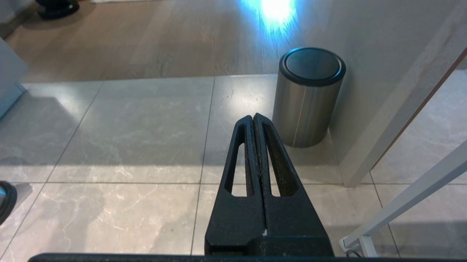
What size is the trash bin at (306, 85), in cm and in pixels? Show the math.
Actual span ≈ 34.9 cm
Opposite edges: (288, 144), (318, 48)
Span in pixels = sqrt((318 - 288)^2 + (144 - 48)^2) = 101 px
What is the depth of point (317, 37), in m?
1.316
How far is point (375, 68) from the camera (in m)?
0.572
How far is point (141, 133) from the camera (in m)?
0.979
